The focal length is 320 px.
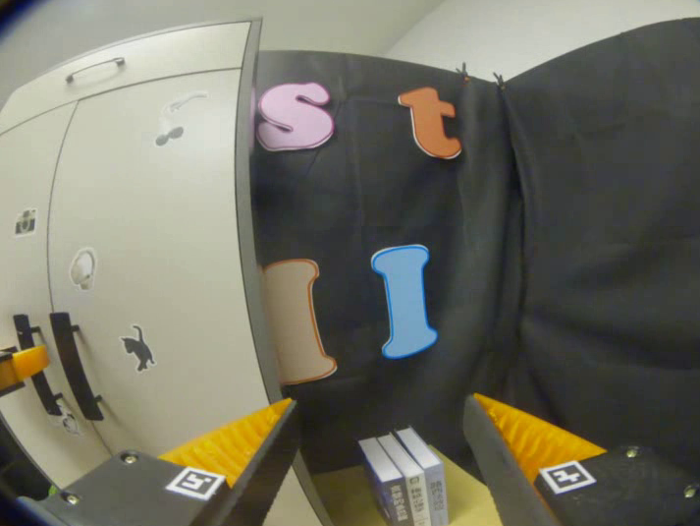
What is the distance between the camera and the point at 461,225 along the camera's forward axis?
74.8 cm

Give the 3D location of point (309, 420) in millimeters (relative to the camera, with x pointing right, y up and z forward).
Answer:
(-100, -406, 634)

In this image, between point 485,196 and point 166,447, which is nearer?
point 166,447

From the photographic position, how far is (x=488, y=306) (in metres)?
0.739

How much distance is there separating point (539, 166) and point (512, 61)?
583mm

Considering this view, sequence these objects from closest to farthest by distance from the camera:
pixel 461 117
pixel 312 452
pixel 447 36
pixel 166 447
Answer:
pixel 166 447 < pixel 312 452 < pixel 461 117 < pixel 447 36

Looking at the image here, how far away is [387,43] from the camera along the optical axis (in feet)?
5.436

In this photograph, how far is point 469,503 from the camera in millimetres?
412

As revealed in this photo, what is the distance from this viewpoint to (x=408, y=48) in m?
1.495

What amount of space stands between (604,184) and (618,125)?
18.8cm

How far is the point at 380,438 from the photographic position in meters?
0.442

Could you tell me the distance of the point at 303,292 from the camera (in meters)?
0.643

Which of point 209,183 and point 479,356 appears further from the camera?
point 479,356

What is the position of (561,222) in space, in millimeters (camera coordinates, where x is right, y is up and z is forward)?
(541, 124, 673)

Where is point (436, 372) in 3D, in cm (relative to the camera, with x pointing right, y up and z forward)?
(21.3, -31.0, 72.2)

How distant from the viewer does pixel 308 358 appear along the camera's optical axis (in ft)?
2.095

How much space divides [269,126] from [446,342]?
0.715 meters

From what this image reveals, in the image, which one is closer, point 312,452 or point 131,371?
point 131,371

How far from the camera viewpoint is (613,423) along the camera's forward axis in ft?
1.511

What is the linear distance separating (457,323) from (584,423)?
1.585ft

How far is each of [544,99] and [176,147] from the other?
3.137 feet

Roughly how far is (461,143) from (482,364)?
0.691 m

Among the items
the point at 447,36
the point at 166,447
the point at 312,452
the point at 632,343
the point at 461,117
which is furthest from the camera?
the point at 447,36
